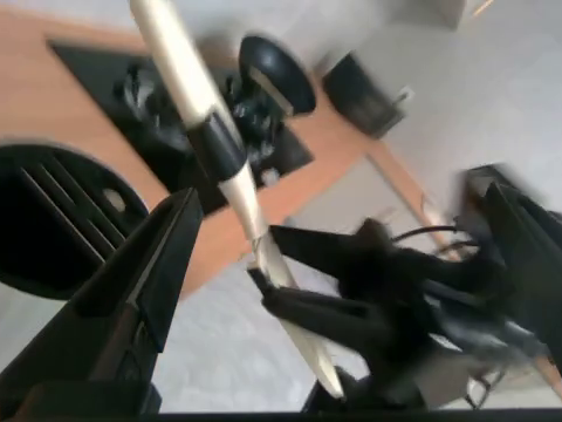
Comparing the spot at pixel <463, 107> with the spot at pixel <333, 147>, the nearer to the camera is the spot at pixel <333, 147>.
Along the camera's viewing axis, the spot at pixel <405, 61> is 1.68 m out.
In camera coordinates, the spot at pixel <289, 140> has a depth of 1.17 m.
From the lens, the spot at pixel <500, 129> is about 1.56 m away.
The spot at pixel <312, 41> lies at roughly 1.46 m from the camera.
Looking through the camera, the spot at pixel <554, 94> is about 1.44 m away.
